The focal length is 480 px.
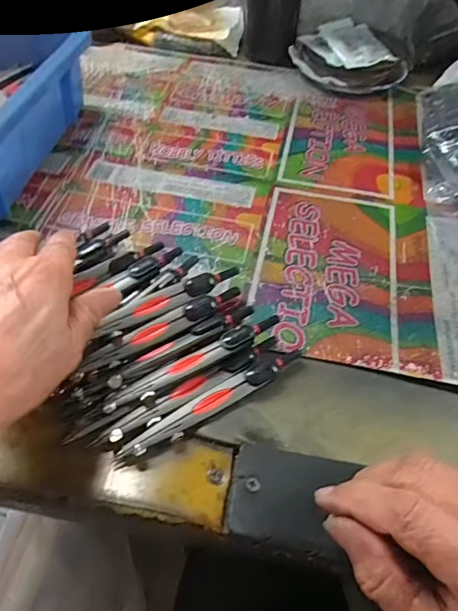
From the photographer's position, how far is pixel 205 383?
0.294 metres

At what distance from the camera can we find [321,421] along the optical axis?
0.294 m

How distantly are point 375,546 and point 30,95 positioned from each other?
0.384 metres

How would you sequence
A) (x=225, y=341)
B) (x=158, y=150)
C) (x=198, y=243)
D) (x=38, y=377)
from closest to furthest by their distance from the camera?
(x=38, y=377) → (x=225, y=341) → (x=198, y=243) → (x=158, y=150)

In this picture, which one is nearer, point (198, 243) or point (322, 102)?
point (198, 243)

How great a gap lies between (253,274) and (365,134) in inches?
9.55

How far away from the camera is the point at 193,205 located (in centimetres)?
41.5

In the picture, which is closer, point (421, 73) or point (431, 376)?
point (431, 376)

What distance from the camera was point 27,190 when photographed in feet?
1.359

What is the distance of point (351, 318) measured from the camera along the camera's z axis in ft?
1.127

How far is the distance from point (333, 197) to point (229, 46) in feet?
0.959

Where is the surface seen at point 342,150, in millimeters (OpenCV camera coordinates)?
(114, -155, 478)

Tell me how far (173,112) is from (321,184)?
0.187m

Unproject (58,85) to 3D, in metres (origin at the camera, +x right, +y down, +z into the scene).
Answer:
(-0.152, -0.196, 0.425)

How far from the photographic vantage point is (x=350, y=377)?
0.312 metres

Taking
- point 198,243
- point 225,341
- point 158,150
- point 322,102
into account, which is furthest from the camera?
point 322,102

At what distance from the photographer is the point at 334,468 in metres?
0.268

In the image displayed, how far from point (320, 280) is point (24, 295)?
0.220 metres

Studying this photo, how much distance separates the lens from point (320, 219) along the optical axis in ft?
1.349

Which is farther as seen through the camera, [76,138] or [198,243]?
[76,138]

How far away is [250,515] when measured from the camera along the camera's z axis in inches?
9.66

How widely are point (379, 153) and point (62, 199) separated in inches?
12.16

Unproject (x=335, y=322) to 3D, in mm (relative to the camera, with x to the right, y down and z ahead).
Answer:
(76, 12, 341)
